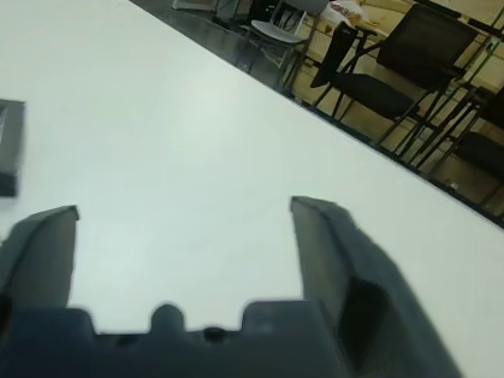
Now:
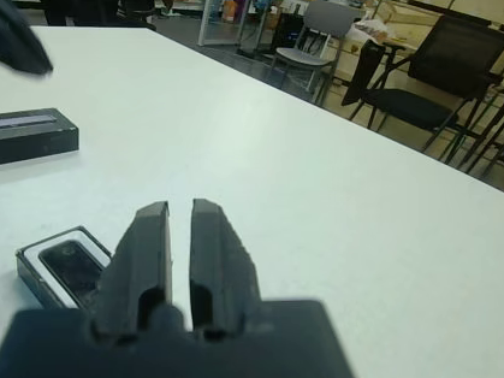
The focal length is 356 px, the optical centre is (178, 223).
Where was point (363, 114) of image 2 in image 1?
[331, 98]
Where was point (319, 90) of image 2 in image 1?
[291, 69]
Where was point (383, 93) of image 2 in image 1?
[351, 77]
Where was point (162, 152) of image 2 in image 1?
[106, 136]
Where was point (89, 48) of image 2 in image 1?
[39, 6]
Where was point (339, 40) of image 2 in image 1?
[314, 18]
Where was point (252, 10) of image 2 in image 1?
out of view
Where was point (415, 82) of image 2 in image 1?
[383, 69]
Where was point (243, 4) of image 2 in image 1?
out of view
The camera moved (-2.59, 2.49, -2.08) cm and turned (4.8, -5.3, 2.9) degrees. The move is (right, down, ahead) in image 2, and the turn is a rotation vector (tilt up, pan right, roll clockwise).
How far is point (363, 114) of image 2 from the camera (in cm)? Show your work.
Match in image 1: (331, 98)
Lens distortion: small
With the camera's turn undone = (331, 98) rotated by (-4.8, 5.3, -2.9) degrees = (361, 117)
Shift in y = 117 - 114 = 3 px, too small to triangulate
Depth by eye ≈ 243.5 cm
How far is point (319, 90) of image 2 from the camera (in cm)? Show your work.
Match in image 1: (291, 69)
Lens distortion: small
With the camera's turn undone = (291, 69) rotated by (-4.8, 5.3, -2.9) degrees = (317, 93)
Shift in y = 93 - 90 = 3 px, too small to triangulate
Depth by eye ≈ 278.6 cm
